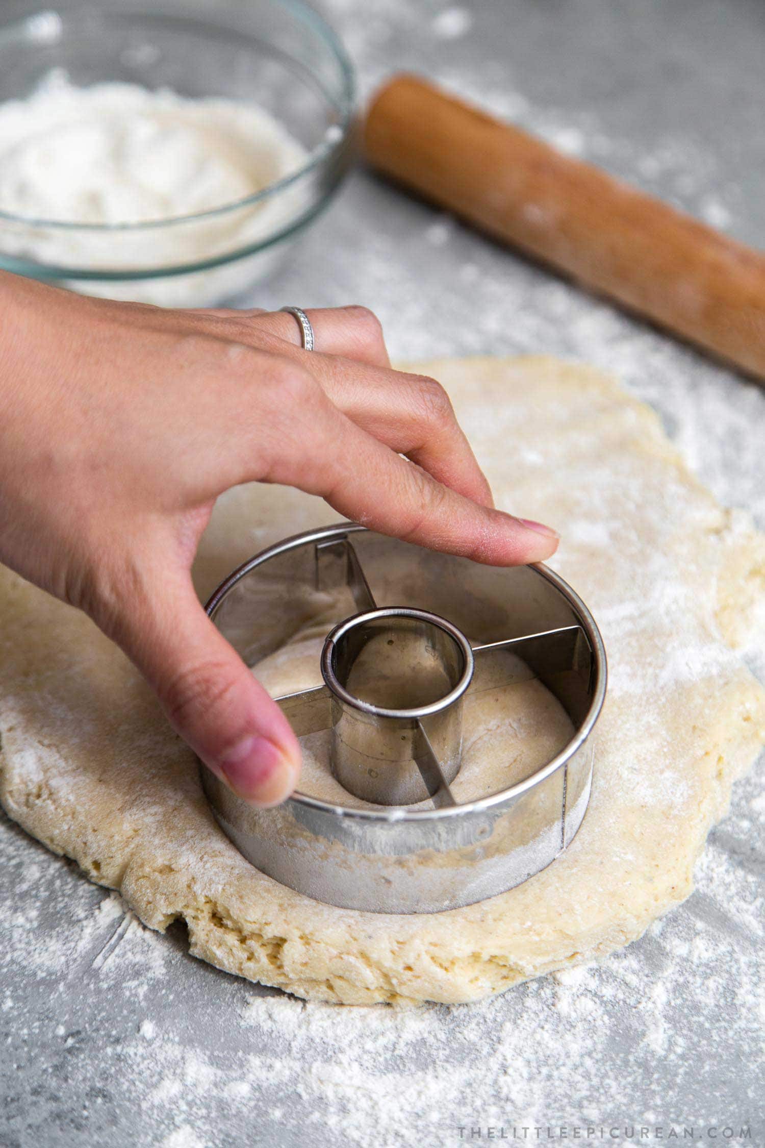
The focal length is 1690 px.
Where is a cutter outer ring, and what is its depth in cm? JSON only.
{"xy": [438, 832], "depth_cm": 34.5}
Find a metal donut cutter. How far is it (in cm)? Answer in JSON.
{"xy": [408, 719], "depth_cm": 35.7}
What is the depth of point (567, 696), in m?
0.403
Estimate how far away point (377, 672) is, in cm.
39.1
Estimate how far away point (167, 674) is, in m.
0.323
